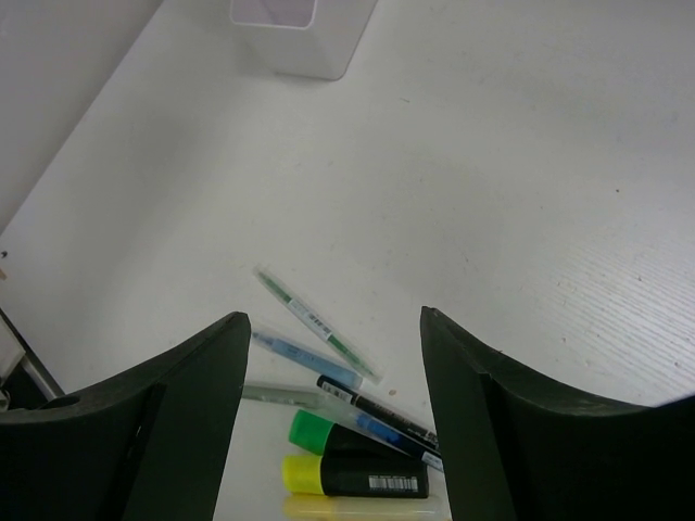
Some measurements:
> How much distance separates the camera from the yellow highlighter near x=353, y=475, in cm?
29.0 cm
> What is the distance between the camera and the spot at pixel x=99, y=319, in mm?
446 mm
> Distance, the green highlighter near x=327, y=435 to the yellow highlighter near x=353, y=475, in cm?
3.5 cm
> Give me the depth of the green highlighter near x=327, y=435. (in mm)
314 mm
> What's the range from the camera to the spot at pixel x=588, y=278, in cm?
29.5 cm
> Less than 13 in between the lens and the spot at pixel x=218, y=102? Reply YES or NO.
NO
